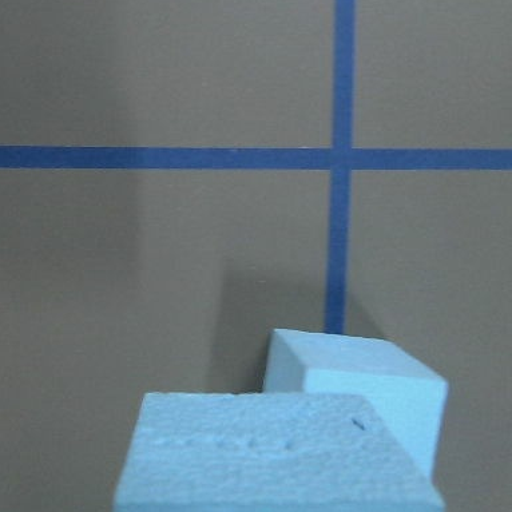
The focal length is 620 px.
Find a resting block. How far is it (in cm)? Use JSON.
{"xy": [360, 384], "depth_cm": 23.8}
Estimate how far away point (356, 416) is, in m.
0.139
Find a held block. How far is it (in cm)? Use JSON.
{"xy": [273, 467], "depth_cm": 11.7}
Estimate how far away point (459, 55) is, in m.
0.295
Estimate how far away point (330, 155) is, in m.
0.294
